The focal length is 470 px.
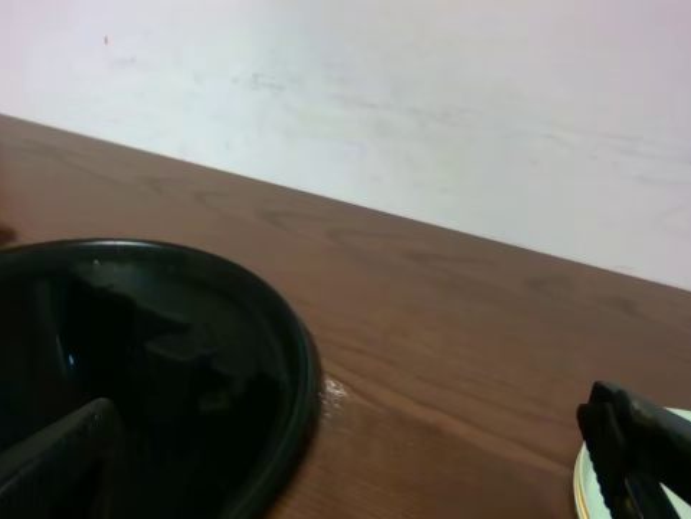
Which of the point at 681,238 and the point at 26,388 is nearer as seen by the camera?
the point at 26,388

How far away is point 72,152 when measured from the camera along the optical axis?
74.0 cm

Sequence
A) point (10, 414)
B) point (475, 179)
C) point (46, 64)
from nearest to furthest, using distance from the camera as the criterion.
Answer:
point (10, 414)
point (475, 179)
point (46, 64)

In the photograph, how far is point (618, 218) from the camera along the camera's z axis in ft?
1.782

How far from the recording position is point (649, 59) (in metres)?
0.468

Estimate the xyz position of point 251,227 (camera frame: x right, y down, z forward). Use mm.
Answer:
(-116, -40, 573)

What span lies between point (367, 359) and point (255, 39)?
0.451 metres

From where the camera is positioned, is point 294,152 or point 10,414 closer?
point 10,414

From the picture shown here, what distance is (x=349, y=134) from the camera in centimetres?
61.7

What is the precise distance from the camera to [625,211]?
537 mm

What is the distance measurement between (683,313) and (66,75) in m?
0.926

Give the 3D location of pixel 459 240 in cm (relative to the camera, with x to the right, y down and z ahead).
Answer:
(14.7, -2.5, 60.3)

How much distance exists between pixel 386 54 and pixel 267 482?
0.481 metres

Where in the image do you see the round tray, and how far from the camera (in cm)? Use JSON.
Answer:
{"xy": [98, 332], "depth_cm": 37.1}

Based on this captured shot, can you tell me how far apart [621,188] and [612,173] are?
0.065 feet

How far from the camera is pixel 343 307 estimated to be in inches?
17.50

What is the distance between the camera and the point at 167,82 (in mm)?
685

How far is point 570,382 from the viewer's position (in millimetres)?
384
